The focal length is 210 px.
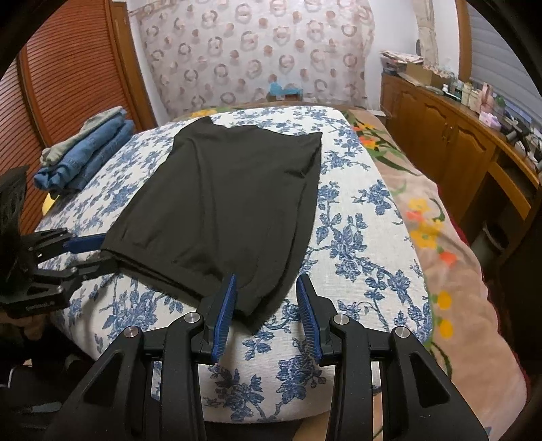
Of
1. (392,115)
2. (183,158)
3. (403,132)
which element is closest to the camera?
(183,158)

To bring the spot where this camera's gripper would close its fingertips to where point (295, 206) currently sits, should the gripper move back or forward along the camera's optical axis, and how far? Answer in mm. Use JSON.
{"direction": "forward", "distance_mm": 55}

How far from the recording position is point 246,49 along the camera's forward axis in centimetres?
144.4

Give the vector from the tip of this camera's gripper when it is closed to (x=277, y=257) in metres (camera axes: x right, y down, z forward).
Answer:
(0.007, -0.013, 0.020)

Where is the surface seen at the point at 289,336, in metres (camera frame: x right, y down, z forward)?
(0.016, 0.073, 0.123)

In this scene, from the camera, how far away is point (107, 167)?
13.97 inches

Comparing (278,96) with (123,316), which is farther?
(278,96)

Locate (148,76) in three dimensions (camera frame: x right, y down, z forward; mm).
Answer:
(-1278, -1620, 1576)

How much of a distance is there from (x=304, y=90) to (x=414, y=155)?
3.892 feet

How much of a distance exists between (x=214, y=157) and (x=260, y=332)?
0.686ft

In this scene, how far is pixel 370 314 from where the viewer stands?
4.84 inches

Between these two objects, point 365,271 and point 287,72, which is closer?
point 365,271

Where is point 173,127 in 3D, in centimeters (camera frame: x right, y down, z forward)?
(-21.8, -23.4, 42.6)

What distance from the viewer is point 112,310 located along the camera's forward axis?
0.141 meters

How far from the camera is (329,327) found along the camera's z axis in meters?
0.072

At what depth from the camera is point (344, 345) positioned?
0.203ft

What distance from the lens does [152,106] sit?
1.857 meters

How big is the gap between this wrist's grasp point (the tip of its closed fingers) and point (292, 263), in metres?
0.034

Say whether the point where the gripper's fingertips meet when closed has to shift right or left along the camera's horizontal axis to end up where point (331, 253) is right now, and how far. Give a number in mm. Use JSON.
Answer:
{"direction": "right", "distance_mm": 51}

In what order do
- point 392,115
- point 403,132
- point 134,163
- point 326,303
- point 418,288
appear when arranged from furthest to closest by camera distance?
1. point 392,115
2. point 403,132
3. point 134,163
4. point 418,288
5. point 326,303

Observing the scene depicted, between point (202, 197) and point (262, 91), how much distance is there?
6.728 ft

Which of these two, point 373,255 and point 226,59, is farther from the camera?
point 226,59

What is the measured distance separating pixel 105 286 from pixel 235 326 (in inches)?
5.68

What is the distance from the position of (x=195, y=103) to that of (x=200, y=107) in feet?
0.230

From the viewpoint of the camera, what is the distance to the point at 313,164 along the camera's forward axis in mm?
234

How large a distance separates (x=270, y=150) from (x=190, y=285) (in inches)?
7.62

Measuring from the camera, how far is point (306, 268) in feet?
0.510
